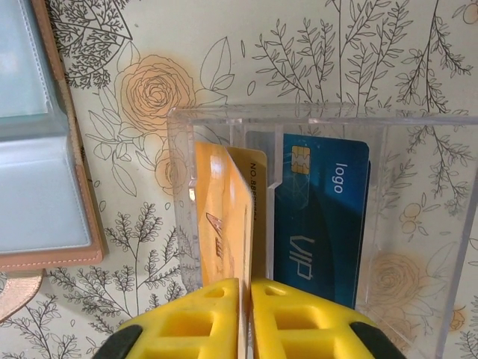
Is the card holder at (x=48, y=226) leftward or rightward of the gripper?
Pretty sure it's left.
Vertical misalignment, gripper frame, to the blue card at (x=321, y=196): how much and which way?
Around 0.7 inches up, I think.
How much left-right adjustment before the fingers are lined up with the blue card at (x=321, y=196)?
Probably 1.2 inches to the right.
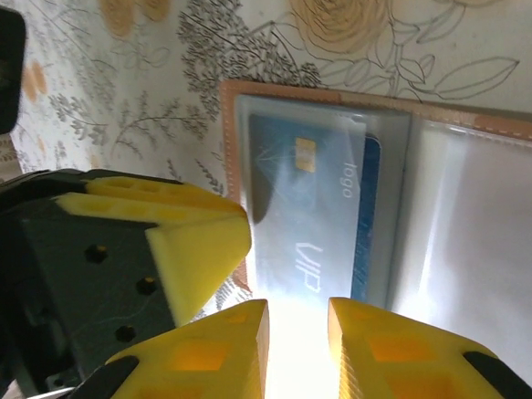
Vertical misalignment, gripper frame, to the blue credit card at (x=311, y=214): how much and which way?
Around 0.3 inches up, I think.
How much left-right adjustment before the fingers are lined up with the blue credit card at (x=311, y=214)?
Probably 0.2 inches to the right.
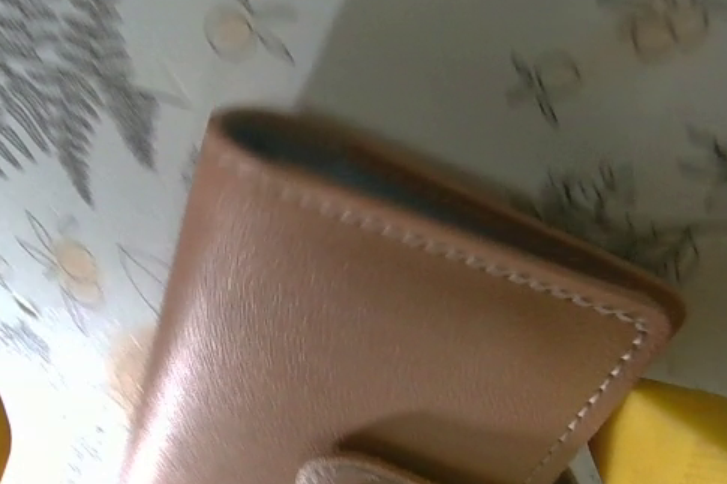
Vertical misalignment, gripper frame, to the tan card holder at (x=388, y=358): how much and which way?
Around 0.6 inches up, I think.
How much left-right adjustment before the fingers are lined up with the tan card holder at (x=388, y=358)?
Probably 0.5 inches to the right.
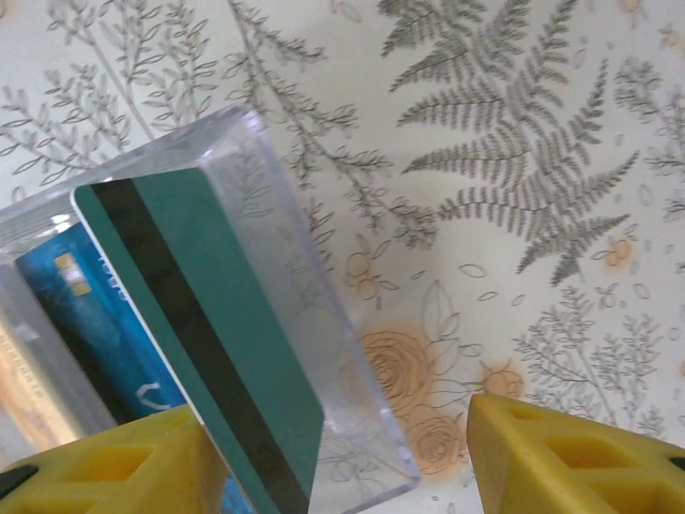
How much left-right adjustment before the fingers are lined up with the teal credit card at (x=268, y=452)?
Probably 0.7 inches to the left.
